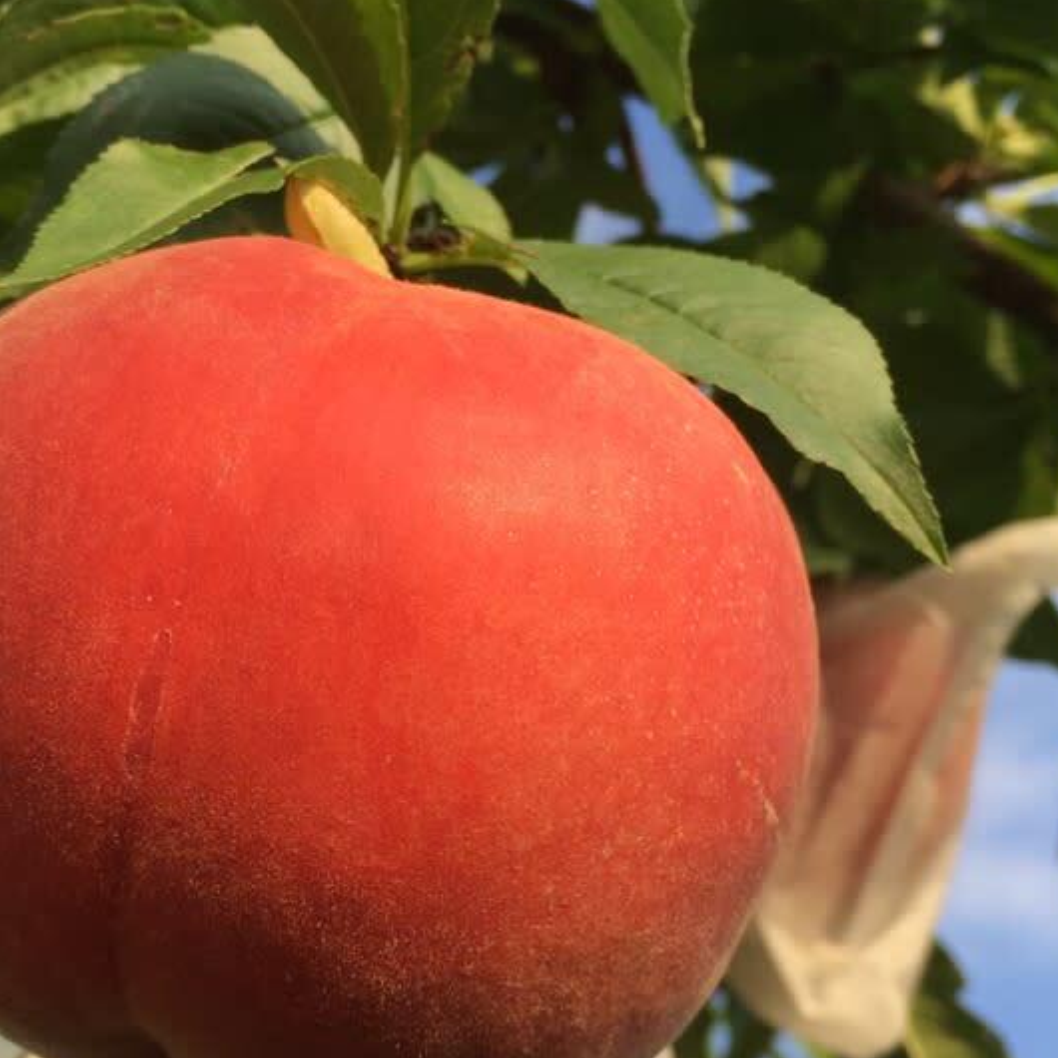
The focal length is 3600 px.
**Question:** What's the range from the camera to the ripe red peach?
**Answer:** About 333 millimetres.

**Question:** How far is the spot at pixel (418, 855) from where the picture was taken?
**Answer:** About 333 millimetres.

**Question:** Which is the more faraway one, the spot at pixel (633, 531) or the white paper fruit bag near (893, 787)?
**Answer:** The white paper fruit bag near (893, 787).

